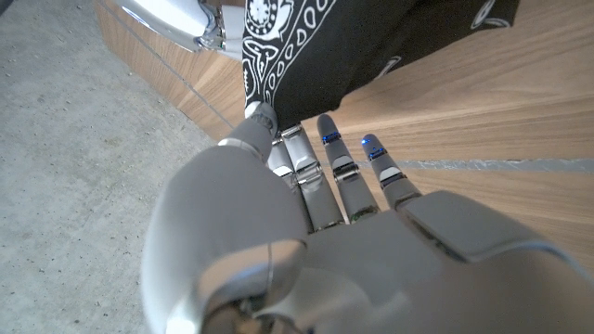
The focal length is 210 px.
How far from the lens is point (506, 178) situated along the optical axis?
232mm

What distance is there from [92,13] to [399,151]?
793 millimetres

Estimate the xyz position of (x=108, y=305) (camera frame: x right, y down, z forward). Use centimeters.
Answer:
(-50.4, 33.5, 56.5)

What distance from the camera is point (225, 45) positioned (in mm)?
211

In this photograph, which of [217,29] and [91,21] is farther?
[91,21]

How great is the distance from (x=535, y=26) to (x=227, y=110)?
458mm

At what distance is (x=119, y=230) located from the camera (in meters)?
0.57

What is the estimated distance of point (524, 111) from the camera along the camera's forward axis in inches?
6.78

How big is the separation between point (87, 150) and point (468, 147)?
786mm

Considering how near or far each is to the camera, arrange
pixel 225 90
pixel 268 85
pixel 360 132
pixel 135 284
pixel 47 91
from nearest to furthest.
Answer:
1. pixel 268 85
2. pixel 360 132
3. pixel 225 90
4. pixel 47 91
5. pixel 135 284

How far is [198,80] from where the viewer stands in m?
0.43

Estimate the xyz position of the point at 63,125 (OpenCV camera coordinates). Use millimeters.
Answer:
(-562, -106, 507)

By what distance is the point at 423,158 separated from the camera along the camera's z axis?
0.892 ft

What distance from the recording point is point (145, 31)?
38.1 cm

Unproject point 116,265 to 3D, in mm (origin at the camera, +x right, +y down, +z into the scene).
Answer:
(-488, 238, 573)

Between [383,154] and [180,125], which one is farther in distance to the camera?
[180,125]

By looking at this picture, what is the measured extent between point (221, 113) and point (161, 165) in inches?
11.10

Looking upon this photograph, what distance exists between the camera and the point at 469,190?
0.28 metres

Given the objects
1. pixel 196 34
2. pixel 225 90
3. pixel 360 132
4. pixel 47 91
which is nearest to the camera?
pixel 196 34

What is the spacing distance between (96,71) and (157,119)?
0.16 meters

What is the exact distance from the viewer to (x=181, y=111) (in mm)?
656

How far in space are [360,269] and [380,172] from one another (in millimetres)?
80

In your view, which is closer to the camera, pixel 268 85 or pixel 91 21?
pixel 268 85
